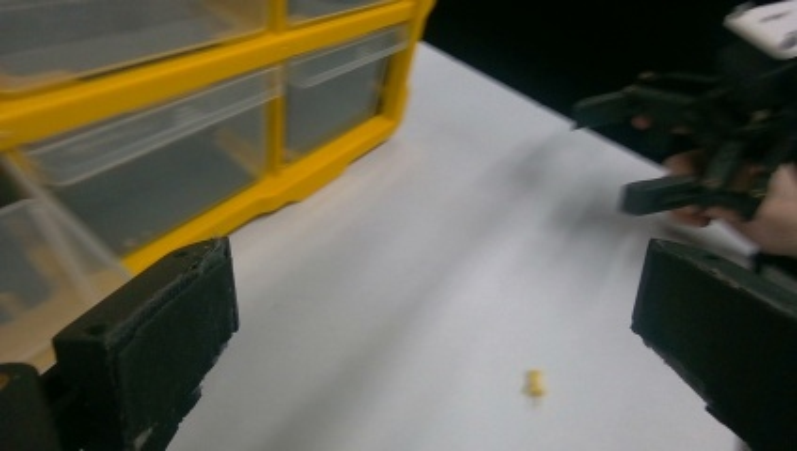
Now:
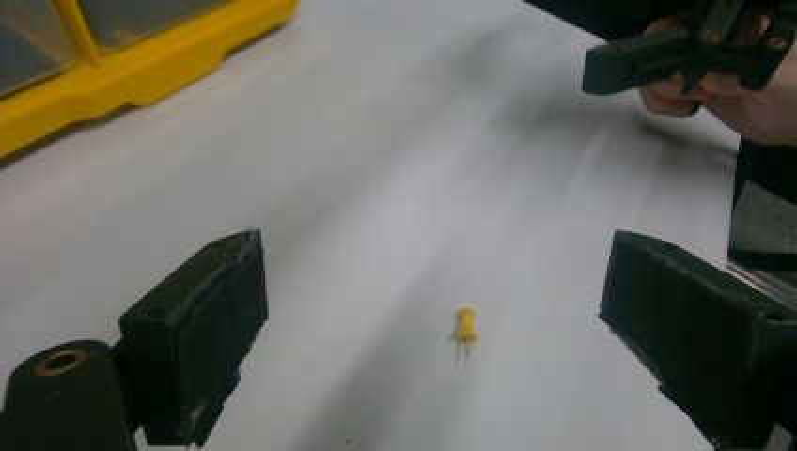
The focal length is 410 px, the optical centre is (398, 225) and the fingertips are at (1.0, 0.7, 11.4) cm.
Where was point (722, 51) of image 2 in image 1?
[721, 194]
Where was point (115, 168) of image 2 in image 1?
[282, 248]
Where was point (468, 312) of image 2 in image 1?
[537, 372]
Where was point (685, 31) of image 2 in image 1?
[692, 176]
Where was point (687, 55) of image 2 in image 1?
[695, 194]
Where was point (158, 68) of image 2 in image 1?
[312, 177]
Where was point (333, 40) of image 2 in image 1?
[422, 152]
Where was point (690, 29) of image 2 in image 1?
[698, 171]
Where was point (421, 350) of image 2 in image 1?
[501, 400]
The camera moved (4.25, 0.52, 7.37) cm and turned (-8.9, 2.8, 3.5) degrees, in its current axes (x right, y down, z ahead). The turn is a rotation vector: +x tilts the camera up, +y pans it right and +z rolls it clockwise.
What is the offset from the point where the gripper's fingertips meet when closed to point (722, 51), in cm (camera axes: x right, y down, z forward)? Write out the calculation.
Same point in image 1: (721, 194)
Lens distortion: small
Corrected for the turn = (721, 194) rotated by (8.9, -2.8, -3.5) degrees = (694, 112)
Parallax in y = 112 - 51 = 61 px
Pixels from centre = 112 - 225 = -113 px
Depth = (focal length × move down - pixels from centre × move ahead) / parallax = (410 × 0.52 - (-113) × 7.37) / 61 = (213.2 - (-832.81)) / 61 = 1046.01 / 61 = 17.1 cm
Right of the camera ≈ 13.7 cm
Down from the camera ≈ -7.4 cm
Offset = (right, down, depth) - fingertips = (13.7, -7.4, 17.1) - (1.0, 0.7, 11.4) = (12.7, -8.1, 5.7) cm
Between the fingers? no
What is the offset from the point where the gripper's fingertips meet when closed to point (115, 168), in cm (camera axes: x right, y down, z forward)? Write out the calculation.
Same point in image 1: (282, 248)
Lens distortion: small
Corrected for the turn = (282, 248) rotated by (8.9, -2.8, -3.5) degrees = (259, 192)
Parallax in x = 259 - 115 = 144 px
Pixels from centre = 259 - 398 = -139 px
Depth = (focal length × move right - pixels from centre × move ahead) / parallax = (410 × 4.25 - (-139) × 7.37) / 144 = (1742.5 - (-1024.43)) / 144 = 2766.93 / 144 = 19.2 cm
Right of the camera ≈ -13.4 cm
Down from the camera ≈ -2.7 cm
Offset = (right, down, depth) - fingertips = (-13.4, -2.7, 19.2) - (1.0, 0.7, 11.4) = (-14.4, -3.4, 7.8) cm
Between the fingers? no
